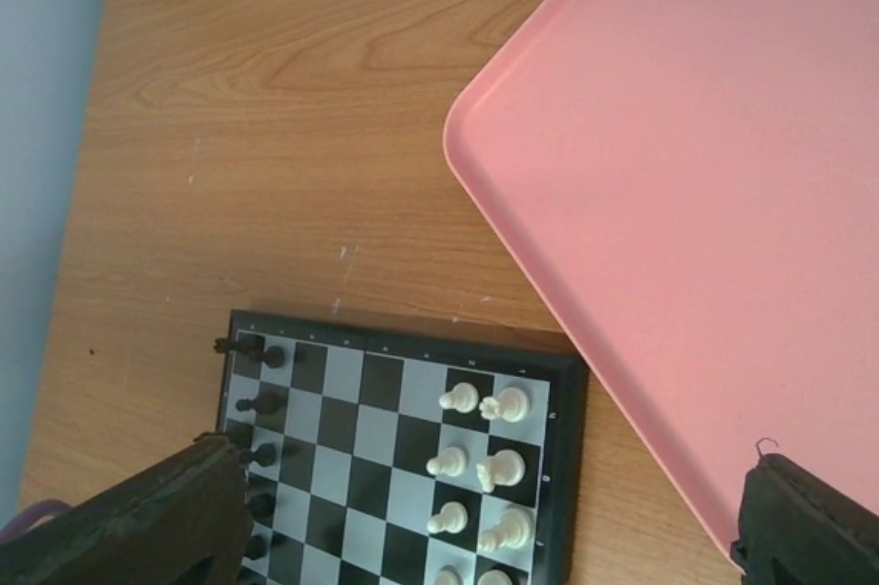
Which way is the black pawn at (261,552) from the hand, and how far along each of the hand's axes in m?
Answer: 0.160 m to the left, 0.275 m down, 0.205 m forward
Which way should the end effector shift to line up with the board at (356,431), left or right?
Answer: left
Sideways move to line up with the tray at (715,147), please. I need it in m.
Answer: 0.104 m to the right
Along the gripper's pointing direction, how far is the fingertip plane from the tray in m?
Answer: 0.217 m
tcp to the board along the approach axis, how far
I need it in m.
Answer: 0.218 m
